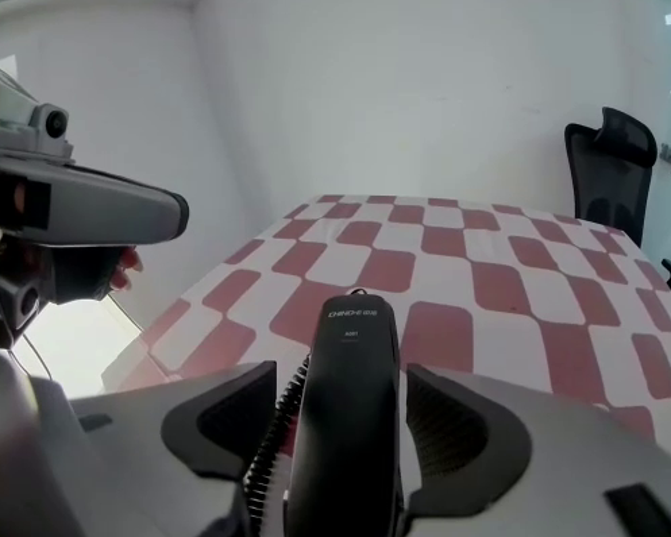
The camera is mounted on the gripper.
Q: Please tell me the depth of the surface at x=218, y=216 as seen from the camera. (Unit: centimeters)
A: 119.0
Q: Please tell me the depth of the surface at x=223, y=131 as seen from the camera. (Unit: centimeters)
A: 104.5
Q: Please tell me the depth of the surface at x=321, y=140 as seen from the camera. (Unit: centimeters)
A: 90.9
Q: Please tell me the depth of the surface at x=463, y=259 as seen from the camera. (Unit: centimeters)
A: 24.5
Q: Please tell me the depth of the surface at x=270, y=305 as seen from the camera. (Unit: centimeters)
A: 23.9
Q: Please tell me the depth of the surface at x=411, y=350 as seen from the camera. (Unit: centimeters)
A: 16.7
